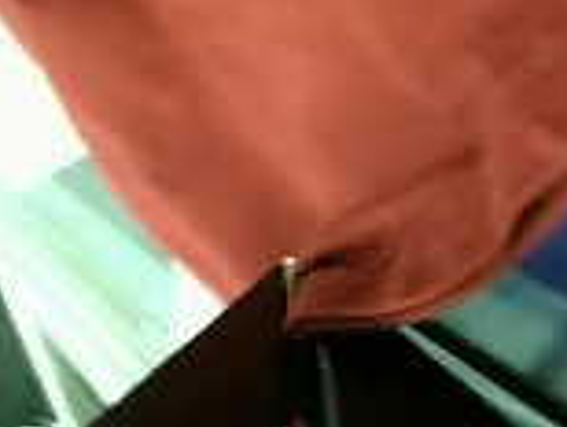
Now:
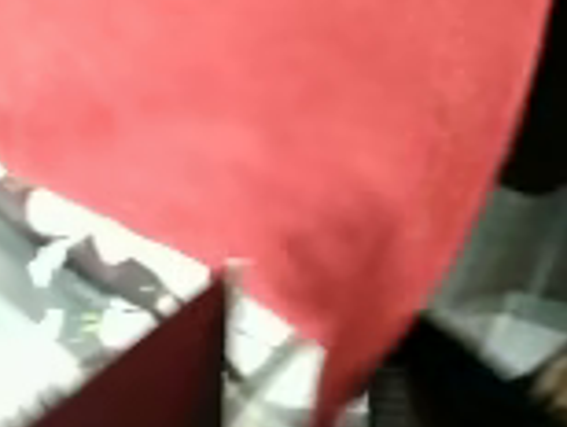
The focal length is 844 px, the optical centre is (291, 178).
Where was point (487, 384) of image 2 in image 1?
on the gripper
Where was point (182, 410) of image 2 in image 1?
on the gripper
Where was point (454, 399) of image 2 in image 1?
on the gripper
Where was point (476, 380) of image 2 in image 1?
on the gripper
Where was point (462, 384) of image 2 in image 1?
on the gripper
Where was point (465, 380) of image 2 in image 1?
on the gripper
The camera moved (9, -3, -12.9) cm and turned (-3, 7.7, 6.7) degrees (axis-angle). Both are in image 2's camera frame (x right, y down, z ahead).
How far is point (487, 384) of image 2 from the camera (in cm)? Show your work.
Match in image 1: it moves with the camera, so can't triangulate
Estimated depth ≈ 11.7 cm
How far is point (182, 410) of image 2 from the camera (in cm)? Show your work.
Match in image 1: it moves with the camera, so can't triangulate
Estimated depth ≈ 11.1 cm
